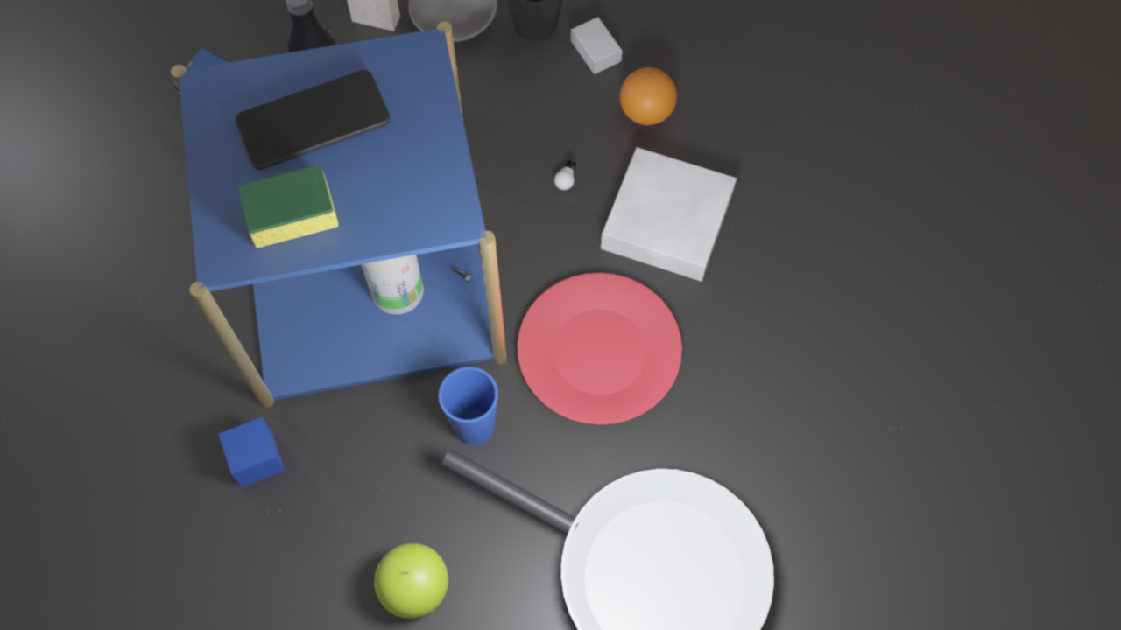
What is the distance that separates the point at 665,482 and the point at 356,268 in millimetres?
486

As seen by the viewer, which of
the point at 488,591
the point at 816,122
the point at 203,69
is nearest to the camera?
the point at 203,69

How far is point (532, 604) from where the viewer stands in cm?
141.3

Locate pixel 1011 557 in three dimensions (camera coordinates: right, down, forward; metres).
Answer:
(0.531, 0.286, 1.437)

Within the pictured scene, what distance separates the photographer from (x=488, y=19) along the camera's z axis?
1733 mm

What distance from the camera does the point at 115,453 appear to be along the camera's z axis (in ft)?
4.878

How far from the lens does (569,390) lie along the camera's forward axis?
1.515 meters

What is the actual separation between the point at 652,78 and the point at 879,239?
1.212 ft

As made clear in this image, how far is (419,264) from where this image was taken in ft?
5.195

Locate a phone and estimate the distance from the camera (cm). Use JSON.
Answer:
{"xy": [312, 119], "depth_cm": 129.5}

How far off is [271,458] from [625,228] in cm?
52.4

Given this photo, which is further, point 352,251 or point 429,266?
point 429,266

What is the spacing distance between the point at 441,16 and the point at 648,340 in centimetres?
58.1

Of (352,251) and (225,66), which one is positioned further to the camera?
(225,66)

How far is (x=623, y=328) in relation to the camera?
1553 millimetres

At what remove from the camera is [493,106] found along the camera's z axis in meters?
1.696

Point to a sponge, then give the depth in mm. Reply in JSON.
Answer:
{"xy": [287, 206], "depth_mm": 1220}

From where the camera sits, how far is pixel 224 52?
1733mm

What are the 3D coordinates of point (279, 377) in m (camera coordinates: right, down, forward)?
(-0.349, 0.078, 1.518)
